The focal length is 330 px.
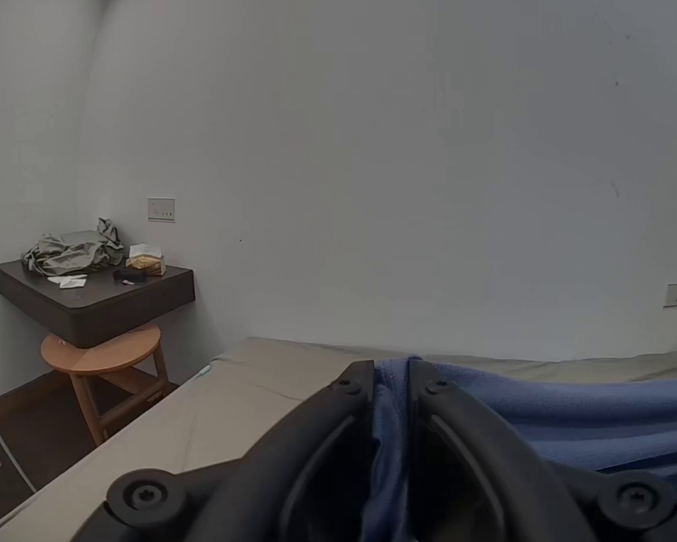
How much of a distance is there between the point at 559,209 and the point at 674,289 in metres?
0.642

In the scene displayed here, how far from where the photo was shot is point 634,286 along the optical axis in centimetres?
88.3

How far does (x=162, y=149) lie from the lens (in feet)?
4.252

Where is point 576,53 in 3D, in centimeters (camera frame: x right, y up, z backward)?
(80.7, 73.8, -76.2)

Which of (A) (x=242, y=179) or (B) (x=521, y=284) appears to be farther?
(A) (x=242, y=179)

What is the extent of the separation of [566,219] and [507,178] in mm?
255

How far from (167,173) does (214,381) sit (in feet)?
2.945

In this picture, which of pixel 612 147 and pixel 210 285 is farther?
pixel 210 285

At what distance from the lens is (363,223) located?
1114 millimetres

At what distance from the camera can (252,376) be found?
1.042 metres

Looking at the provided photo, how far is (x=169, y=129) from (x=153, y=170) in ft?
0.651

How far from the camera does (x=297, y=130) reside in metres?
1.107

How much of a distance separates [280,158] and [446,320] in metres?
0.824

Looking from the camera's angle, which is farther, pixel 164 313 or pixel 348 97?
pixel 164 313

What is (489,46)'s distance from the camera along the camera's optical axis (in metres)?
0.852

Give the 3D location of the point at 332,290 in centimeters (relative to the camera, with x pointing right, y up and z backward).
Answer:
(-2.4, -7.0, -120.2)

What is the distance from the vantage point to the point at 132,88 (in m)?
1.293

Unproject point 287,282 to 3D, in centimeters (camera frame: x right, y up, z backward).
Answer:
(-19.1, -4.6, -124.7)

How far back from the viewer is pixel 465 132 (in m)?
0.950

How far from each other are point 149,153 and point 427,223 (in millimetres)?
1259

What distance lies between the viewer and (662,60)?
640 millimetres
